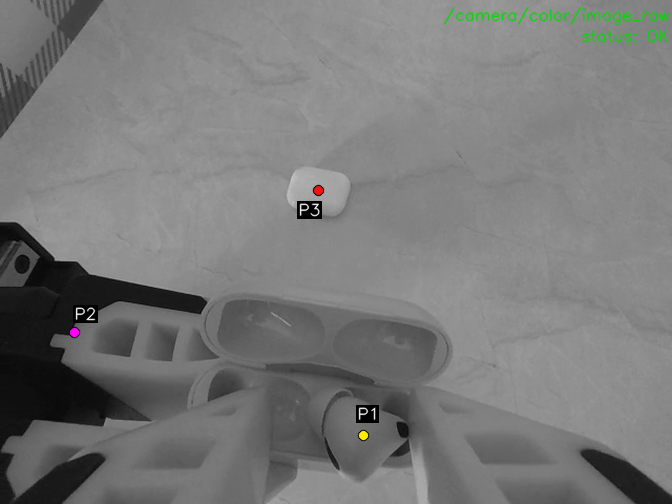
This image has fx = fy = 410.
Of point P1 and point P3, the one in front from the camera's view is point P1.
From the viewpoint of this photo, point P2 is 10.5 cm away.
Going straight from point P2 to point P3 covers 30.9 cm.
